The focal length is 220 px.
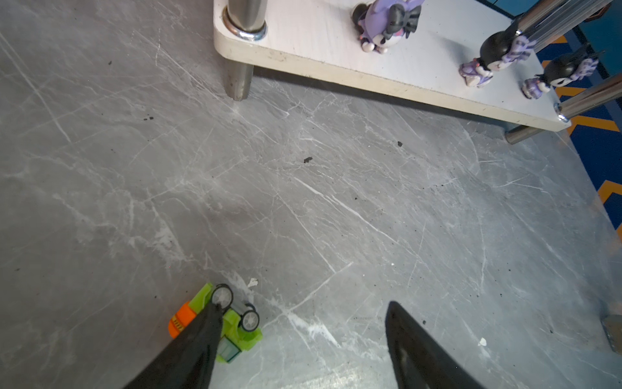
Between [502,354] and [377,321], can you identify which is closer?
[377,321]

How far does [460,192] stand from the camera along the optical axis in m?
0.29

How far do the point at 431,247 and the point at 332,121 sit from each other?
0.17 m

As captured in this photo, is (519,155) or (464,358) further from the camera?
(519,155)

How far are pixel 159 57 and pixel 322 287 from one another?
0.24m

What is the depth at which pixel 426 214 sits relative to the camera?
0.832 ft

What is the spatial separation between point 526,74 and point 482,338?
0.35m

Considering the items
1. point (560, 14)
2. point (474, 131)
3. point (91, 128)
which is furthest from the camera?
point (560, 14)

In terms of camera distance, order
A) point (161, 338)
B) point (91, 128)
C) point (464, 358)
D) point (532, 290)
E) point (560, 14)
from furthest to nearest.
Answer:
point (560, 14) → point (532, 290) → point (464, 358) → point (91, 128) → point (161, 338)

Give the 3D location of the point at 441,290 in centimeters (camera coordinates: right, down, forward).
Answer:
(14.5, 9.8, 22.8)

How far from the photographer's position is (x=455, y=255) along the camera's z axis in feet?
0.82

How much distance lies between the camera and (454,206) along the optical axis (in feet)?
0.90

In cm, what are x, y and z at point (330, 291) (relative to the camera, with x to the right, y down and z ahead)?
(2.4, 8.1, 18.5)

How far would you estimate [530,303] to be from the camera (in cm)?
27.1

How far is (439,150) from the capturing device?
298 mm

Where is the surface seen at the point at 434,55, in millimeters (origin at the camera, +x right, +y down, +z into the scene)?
(145, -139, 239)

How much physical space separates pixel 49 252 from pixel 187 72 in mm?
158

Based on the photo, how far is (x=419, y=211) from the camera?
0.25 meters

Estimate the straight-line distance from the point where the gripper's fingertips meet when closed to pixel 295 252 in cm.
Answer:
9.1

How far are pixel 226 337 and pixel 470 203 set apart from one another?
320 mm

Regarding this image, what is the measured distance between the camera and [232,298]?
0.433ft

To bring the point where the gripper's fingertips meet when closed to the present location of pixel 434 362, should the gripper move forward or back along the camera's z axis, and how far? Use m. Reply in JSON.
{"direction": "back", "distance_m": 0.032}

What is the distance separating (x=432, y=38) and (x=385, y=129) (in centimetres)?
10.5

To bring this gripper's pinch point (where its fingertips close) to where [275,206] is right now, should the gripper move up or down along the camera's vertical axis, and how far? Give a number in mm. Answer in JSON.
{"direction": "up", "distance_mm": 38}

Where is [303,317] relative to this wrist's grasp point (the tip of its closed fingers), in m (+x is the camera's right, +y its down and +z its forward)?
(0.001, 0.043, 0.077)

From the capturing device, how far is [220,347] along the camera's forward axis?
127mm

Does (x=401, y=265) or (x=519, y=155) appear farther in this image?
(x=519, y=155)
